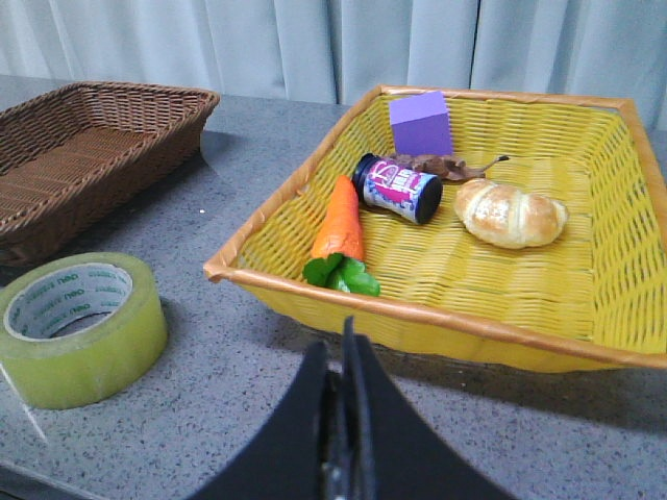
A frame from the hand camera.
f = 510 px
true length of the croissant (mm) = 92
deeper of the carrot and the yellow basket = carrot
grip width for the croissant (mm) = 52
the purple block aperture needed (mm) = 59
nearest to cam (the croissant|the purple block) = croissant
